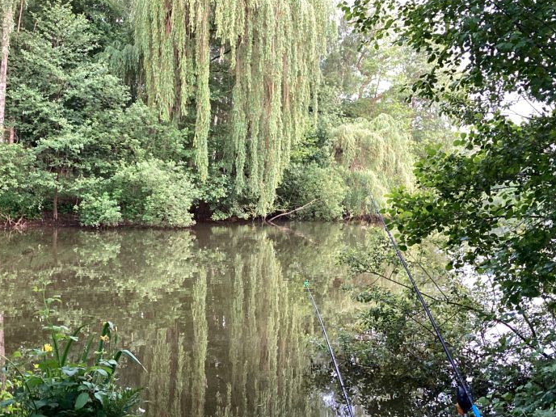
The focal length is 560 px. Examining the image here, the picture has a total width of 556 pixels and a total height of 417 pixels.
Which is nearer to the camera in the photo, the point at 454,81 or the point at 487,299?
the point at 454,81

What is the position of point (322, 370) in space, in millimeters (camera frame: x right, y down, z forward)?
(382, 1417, 4897)

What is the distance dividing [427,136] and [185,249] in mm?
14769

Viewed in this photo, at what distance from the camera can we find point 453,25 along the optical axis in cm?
295

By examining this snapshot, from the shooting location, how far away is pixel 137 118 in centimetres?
1586

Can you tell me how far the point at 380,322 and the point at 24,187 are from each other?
13.2 metres

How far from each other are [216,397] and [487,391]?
2028mm

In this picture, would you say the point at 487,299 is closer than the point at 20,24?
Yes

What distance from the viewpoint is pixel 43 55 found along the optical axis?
16054 mm

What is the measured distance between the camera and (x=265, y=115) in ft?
50.0

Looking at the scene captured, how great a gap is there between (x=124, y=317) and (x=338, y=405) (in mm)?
3059

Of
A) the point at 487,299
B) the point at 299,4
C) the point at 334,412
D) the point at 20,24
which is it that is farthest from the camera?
the point at 20,24

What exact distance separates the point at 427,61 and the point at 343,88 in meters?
22.5

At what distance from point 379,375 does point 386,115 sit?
49.2 ft

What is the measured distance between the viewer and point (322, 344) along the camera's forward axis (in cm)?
520

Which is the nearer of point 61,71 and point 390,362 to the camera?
point 390,362

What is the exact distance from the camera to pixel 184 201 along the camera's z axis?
51.6 feet

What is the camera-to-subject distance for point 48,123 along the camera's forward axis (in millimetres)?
16134

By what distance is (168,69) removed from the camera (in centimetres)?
1455

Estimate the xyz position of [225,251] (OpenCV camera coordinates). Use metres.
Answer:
(-1.13, 0.92, 11.76)

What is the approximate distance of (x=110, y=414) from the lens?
233cm

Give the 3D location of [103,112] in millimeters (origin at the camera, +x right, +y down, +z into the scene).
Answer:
(-5145, -2826, 16257)

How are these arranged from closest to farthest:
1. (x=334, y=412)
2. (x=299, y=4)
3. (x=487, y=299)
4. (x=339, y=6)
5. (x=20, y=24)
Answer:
1. (x=339, y=6)
2. (x=334, y=412)
3. (x=487, y=299)
4. (x=299, y=4)
5. (x=20, y=24)
